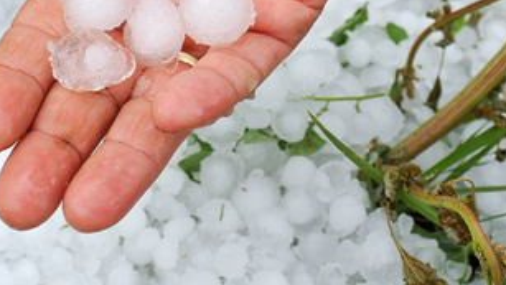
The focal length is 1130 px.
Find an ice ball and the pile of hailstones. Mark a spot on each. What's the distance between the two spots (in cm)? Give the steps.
Ice ball: pixel (89, 60), depth ≈ 39.0 cm
Pile of hailstones: pixel (147, 15), depth ≈ 41.7 cm
Offset in the image plane ≈ 2.4 cm
Depth offset = 41.7 - 39.0 = 2.7 cm
Straight-line distance = √(offset in the image plane² + depth offset²) = √(2.4² + 2.7²) = 3.6 cm
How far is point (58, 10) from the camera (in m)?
0.41
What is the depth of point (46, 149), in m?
0.37
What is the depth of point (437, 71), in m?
0.52
